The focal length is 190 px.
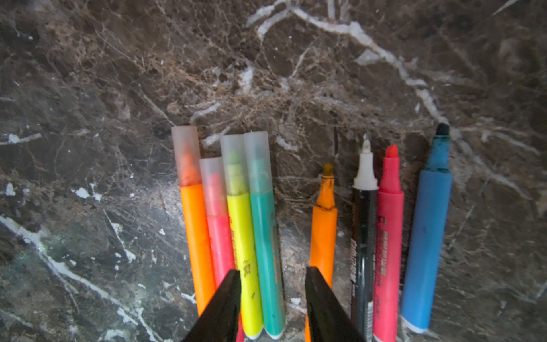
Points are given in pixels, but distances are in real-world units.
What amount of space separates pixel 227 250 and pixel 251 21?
0.137m

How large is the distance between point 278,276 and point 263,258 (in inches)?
0.68

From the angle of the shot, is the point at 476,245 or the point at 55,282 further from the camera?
the point at 55,282

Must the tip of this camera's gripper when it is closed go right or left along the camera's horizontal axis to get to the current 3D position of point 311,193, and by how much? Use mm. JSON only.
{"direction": "right", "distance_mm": 26}

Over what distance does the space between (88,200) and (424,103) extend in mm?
242

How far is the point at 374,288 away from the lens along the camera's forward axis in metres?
0.122

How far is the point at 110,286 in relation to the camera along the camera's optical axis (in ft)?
0.509

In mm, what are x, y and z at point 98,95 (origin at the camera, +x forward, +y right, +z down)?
(133, -121, -49)

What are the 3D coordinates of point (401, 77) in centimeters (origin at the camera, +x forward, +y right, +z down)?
(11.5, 7.8, -5.2)

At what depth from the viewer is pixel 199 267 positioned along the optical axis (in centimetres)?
13.0

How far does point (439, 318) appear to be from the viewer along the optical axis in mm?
133

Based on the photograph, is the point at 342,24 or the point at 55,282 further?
the point at 55,282

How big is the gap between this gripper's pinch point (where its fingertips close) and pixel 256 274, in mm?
39

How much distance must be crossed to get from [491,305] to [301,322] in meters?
0.129

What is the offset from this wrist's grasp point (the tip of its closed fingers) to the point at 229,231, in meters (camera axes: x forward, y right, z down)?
(0.032, -0.029, -0.013)

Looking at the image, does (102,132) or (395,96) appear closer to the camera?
(395,96)

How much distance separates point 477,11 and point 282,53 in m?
0.110

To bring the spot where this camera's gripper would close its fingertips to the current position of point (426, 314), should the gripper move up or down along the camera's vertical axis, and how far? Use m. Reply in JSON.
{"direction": "down", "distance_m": 0.033}

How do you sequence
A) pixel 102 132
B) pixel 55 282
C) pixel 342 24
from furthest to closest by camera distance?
pixel 55 282, pixel 102 132, pixel 342 24

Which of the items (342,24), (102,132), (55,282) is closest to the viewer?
(342,24)

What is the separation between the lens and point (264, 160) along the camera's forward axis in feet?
0.390

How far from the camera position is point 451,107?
11.4 cm

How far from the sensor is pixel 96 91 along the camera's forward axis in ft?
0.436

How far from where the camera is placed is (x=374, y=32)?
113 millimetres

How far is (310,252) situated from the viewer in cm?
13.6

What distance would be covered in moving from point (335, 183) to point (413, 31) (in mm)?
94

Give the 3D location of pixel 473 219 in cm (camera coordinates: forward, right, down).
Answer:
(12.2, 12.9, 3.0)
